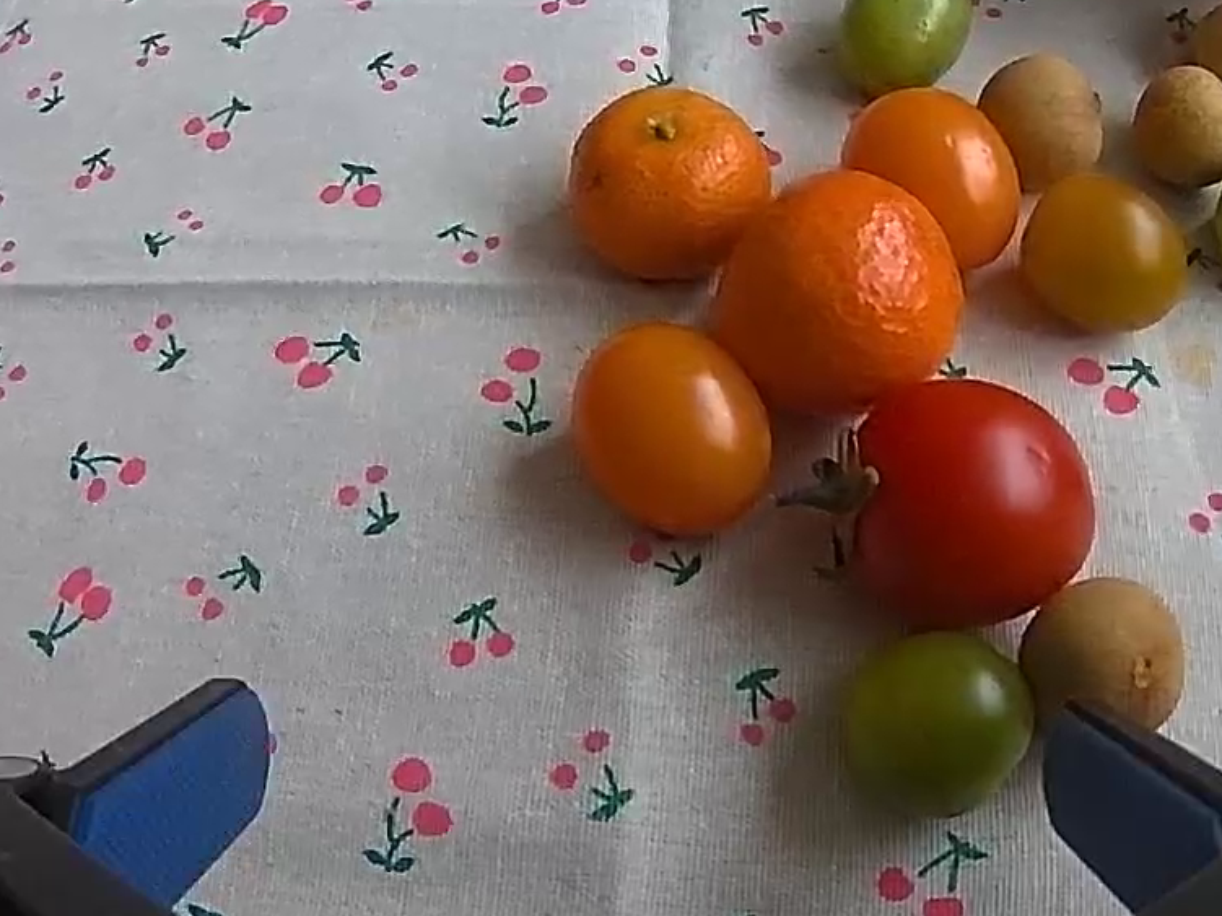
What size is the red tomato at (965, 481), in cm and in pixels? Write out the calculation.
Actual span ≈ 3.8 cm
Endpoints: (955, 379), (981, 625)
Apparent span = sqrt((981 - 955)^2 + (625 - 379)^2) = 247 px
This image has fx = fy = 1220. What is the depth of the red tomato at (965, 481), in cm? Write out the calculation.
Distance = focal length * actual span / apparent span = 1220 * 3.8 / 247 = 18.8 cm
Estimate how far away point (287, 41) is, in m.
0.276
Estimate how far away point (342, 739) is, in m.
0.189
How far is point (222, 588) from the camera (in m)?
0.204
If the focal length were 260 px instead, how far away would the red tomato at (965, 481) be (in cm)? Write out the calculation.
Distance = focal length * actual span / apparent span = 260 * 3.8 / 247 = 4.0 cm
